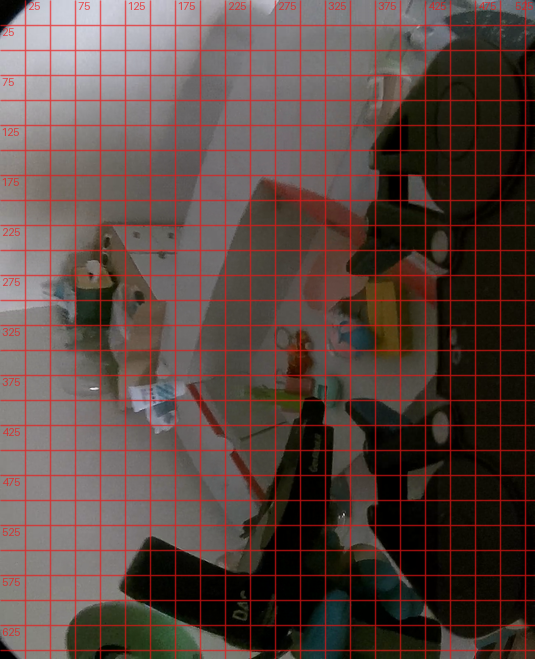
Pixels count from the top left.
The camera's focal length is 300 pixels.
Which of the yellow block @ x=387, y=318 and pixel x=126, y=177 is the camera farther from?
Pixel x=126, y=177.

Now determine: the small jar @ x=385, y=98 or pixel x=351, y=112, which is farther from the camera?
Pixel x=351, y=112.

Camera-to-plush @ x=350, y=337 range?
Approx. 10.6 in.

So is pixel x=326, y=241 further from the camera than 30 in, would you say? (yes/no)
No.

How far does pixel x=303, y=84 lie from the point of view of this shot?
Approx. 12.5 in.

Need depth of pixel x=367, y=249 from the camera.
Approx. 4.1 in.

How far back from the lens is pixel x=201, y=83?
Approx. 32.6 in.

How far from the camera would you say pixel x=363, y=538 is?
Approx. 13.3 in.

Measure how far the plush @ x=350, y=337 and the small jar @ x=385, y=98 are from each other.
Approx. 9.2 in.

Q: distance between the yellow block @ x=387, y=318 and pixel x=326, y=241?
Approx. 4.8 in.

